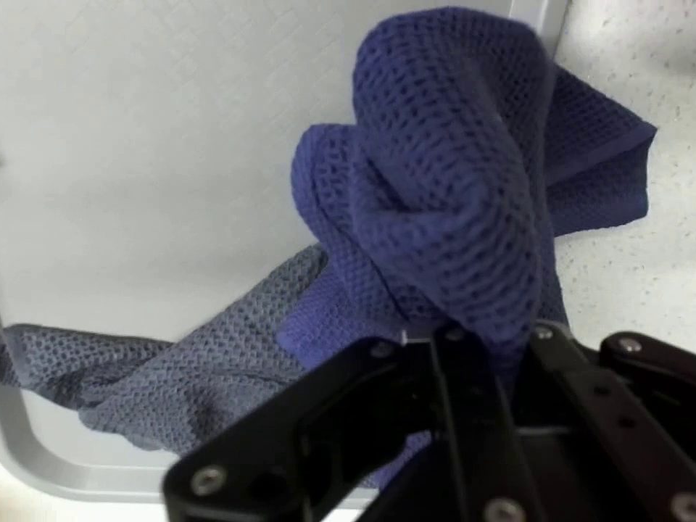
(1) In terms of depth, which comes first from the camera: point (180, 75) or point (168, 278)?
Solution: point (180, 75)
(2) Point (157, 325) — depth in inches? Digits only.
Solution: 13.0
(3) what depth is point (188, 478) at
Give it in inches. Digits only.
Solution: 3.4
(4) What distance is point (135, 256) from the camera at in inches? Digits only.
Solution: 12.0
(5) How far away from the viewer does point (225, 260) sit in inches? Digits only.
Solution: 12.1
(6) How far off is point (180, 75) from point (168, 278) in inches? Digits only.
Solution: 4.6
